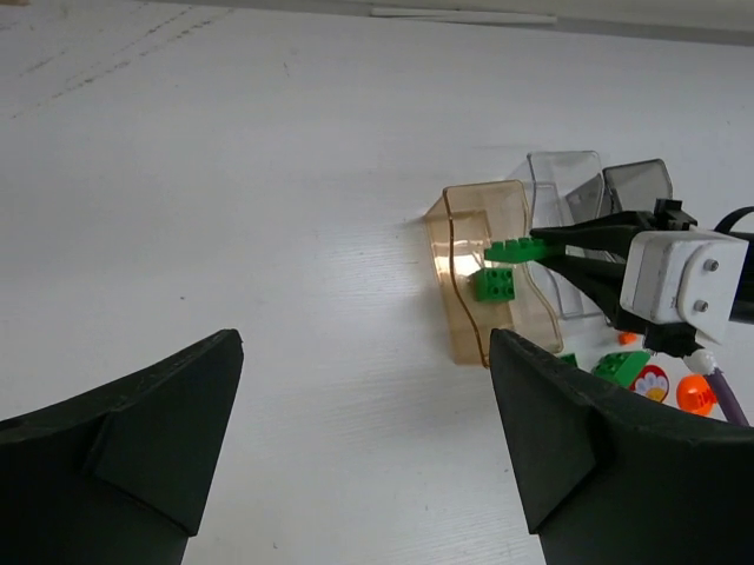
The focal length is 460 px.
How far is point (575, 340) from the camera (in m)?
0.480
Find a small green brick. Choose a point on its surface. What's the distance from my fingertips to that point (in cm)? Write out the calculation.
Where the fingertips would meet: at (362, 339), depth ≈ 14.9 cm
Small green brick: at (522, 250), depth ≈ 35.5 cm
Forward = object depth - fingertip depth = 35.5 - 14.9 = 20.6 cm
Right of the fingertips ≈ 11.5 cm
Down from the fingertips ≈ -4.6 cm
Straight-line distance = √(forward² + right² + down²) = √(20.6² + 11.5² + (-4.6)²) = 24.0 cm
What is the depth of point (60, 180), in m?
0.384
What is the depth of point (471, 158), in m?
0.489
